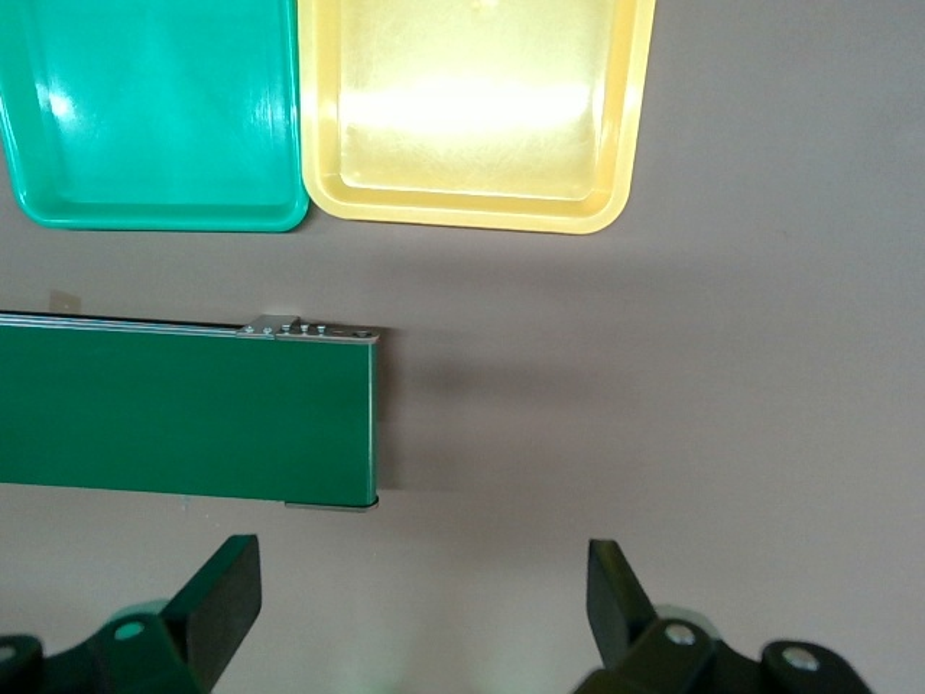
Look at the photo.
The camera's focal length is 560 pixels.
1. Along the line the hand is pointing, how far ahead of the fingertips does the yellow tray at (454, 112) lie?
(1) 32 centimetres
(2) 127 centimetres
(3) 51 centimetres
(4) 80 centimetres
1
